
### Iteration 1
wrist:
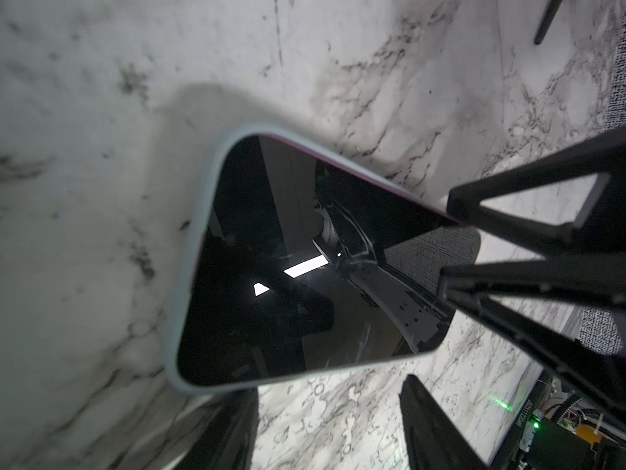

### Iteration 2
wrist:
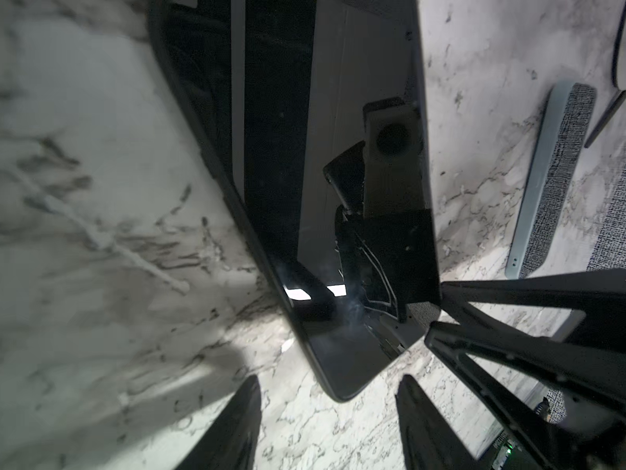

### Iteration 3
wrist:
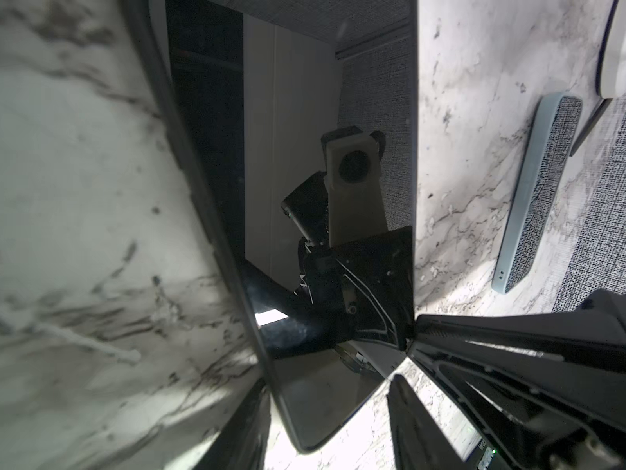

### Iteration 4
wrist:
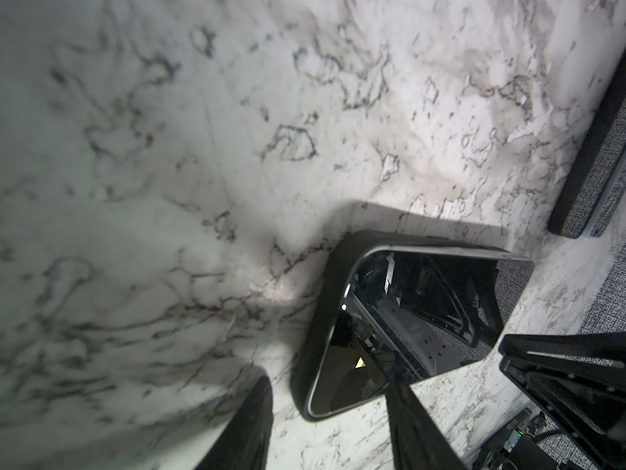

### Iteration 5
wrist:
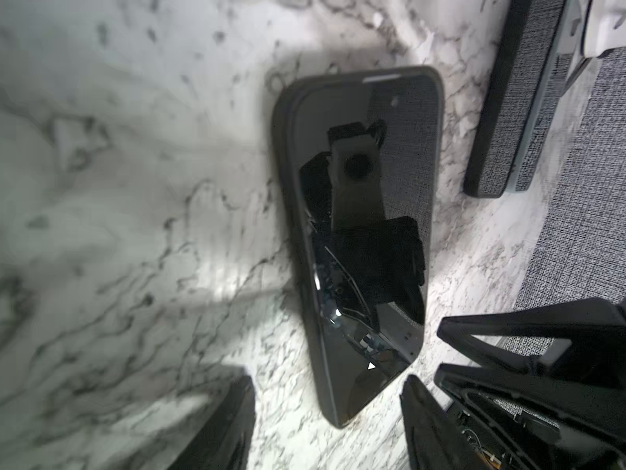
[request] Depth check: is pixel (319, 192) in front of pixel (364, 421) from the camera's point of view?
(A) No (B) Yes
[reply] (B) Yes
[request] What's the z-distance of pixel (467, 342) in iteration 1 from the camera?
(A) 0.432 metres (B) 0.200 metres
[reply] (B) 0.200 metres
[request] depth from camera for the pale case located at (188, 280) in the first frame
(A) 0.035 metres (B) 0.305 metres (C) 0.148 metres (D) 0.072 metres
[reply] (D) 0.072 metres
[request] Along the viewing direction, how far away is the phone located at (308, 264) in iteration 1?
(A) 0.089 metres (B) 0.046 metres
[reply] (A) 0.089 metres
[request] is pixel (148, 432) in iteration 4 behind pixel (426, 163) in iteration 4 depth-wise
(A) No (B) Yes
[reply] (A) No
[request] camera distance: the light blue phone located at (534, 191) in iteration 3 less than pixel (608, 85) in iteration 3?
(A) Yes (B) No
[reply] (A) Yes
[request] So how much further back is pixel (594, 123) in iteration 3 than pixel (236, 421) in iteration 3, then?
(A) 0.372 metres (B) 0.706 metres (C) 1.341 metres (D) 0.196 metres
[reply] (D) 0.196 metres
